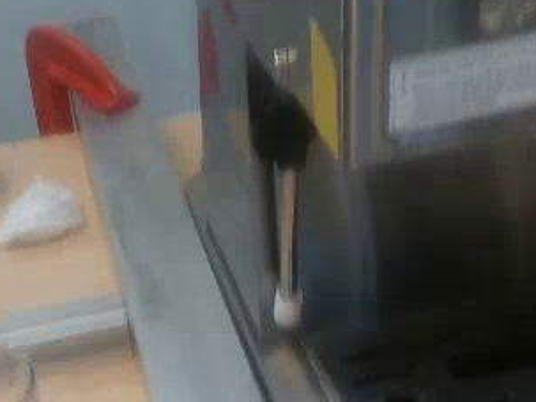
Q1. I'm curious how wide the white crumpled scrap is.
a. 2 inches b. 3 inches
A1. a

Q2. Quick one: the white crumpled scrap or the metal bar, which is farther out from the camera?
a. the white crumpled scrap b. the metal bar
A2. a

